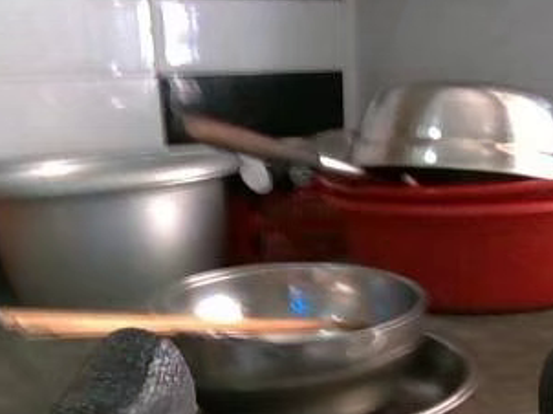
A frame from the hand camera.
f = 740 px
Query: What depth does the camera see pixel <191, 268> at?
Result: 641 mm from the camera.
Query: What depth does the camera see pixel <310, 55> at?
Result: 1055 mm from the camera.
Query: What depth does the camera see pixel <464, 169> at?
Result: 570 mm from the camera.
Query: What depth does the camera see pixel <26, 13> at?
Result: 900 mm from the camera.
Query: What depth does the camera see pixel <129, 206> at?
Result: 591 mm from the camera.
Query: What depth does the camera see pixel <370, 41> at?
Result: 1058 mm from the camera.
